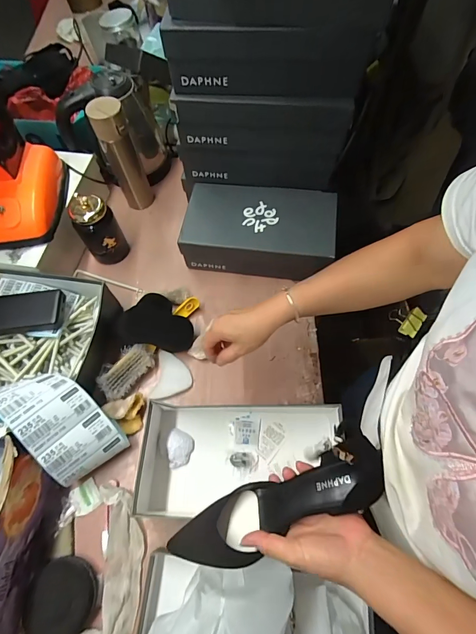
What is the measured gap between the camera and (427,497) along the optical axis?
306 millimetres

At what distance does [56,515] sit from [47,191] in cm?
56.3

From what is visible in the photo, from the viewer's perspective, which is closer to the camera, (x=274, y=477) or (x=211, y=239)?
(x=274, y=477)

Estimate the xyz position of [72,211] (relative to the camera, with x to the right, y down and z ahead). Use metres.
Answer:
(-0.305, -0.195, 0.635)

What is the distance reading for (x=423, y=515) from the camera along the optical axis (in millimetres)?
313

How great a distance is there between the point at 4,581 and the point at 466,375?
1.948 ft

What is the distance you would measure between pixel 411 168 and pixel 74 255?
2.571 feet

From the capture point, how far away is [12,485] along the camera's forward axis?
490mm

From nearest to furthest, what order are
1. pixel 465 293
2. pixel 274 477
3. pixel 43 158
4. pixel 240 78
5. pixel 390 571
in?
1. pixel 465 293
2. pixel 390 571
3. pixel 274 477
4. pixel 240 78
5. pixel 43 158

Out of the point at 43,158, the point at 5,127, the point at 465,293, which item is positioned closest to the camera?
the point at 465,293

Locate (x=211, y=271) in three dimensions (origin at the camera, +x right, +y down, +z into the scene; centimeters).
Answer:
(-5.6, -9.8, 72.9)

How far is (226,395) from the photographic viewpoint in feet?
2.08

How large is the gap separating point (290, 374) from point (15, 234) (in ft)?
1.82

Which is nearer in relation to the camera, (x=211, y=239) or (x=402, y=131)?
(x=211, y=239)

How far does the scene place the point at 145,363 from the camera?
2.063 feet

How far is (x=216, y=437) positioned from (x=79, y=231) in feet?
1.51

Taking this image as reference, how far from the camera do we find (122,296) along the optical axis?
0.73 m

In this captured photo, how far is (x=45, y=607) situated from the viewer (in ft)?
1.54

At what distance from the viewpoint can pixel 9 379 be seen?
0.62 m

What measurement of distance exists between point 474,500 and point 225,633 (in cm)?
31.1

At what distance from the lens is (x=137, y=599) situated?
51.5 cm

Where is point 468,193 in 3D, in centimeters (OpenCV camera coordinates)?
(20.5, -11.1, 30.0)
